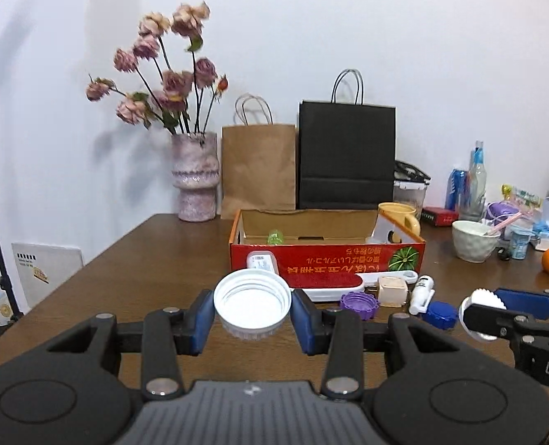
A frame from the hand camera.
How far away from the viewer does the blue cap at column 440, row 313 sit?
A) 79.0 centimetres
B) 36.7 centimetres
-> B) 36.7 centimetres
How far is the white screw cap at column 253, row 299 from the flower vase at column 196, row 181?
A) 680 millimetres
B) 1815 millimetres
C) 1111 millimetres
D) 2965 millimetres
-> A) 680 millimetres
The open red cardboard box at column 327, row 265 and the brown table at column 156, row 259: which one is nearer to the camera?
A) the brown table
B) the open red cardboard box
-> B) the open red cardboard box
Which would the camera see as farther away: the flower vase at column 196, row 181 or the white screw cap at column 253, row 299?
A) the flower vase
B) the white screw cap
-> A) the flower vase
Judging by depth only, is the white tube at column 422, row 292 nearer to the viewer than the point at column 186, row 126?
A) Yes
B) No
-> A) Yes
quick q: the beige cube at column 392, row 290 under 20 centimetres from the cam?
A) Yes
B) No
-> B) No
